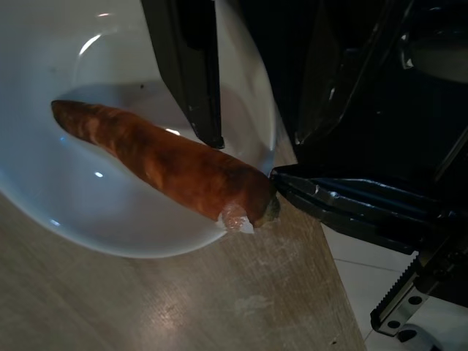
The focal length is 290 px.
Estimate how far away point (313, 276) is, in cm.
24.5
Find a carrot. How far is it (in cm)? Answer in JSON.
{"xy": [212, 183], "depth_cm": 11.4}
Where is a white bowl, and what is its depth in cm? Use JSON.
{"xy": [85, 50], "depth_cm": 14.9}
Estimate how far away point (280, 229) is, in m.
0.23
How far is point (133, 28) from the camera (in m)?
0.14
